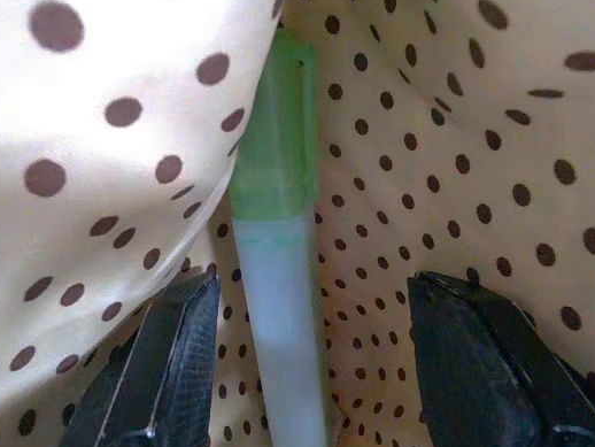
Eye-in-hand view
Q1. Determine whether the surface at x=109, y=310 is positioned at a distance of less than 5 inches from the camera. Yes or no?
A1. yes

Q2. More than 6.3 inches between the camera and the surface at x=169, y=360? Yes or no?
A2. no

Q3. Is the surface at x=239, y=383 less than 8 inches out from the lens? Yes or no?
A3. yes

